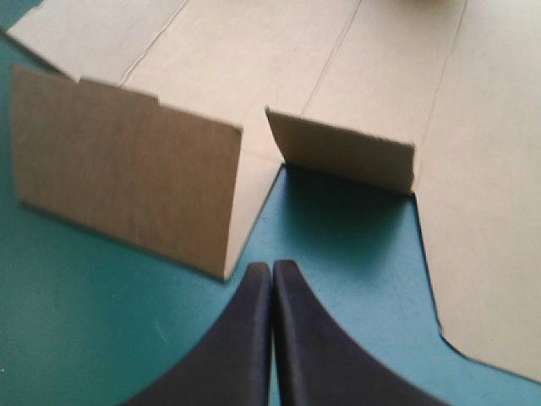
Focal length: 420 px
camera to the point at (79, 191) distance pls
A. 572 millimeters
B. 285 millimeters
B. 285 millimeters
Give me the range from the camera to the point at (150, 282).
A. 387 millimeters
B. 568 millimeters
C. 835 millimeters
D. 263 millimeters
D. 263 millimeters
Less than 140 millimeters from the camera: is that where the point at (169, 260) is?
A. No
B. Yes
A. No
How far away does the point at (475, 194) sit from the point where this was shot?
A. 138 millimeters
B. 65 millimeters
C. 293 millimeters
C. 293 millimeters
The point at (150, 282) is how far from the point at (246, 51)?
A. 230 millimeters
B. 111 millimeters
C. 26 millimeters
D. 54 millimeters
A. 230 millimeters
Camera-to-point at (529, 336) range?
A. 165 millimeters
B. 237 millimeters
B. 237 millimeters
